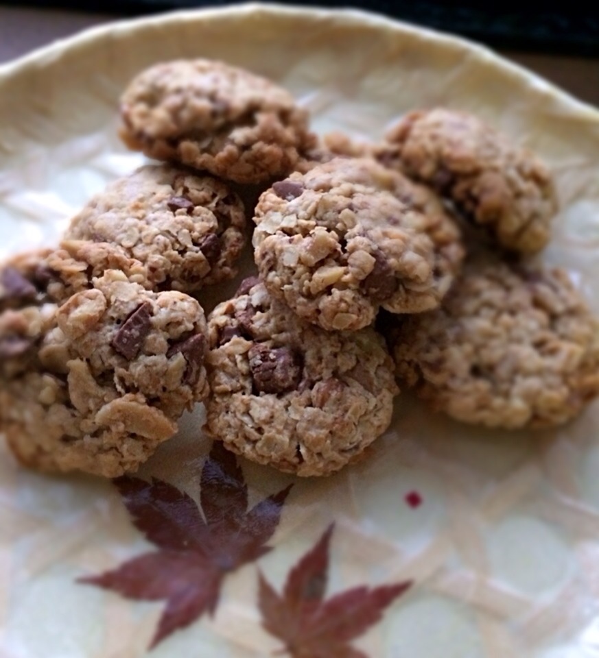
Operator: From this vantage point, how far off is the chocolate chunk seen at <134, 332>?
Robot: 26.4 cm
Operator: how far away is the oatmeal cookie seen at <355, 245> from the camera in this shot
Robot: 28.1 cm
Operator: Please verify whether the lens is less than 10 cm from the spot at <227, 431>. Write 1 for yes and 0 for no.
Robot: 0
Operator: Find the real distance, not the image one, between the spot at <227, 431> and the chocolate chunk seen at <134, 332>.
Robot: 3.4 cm
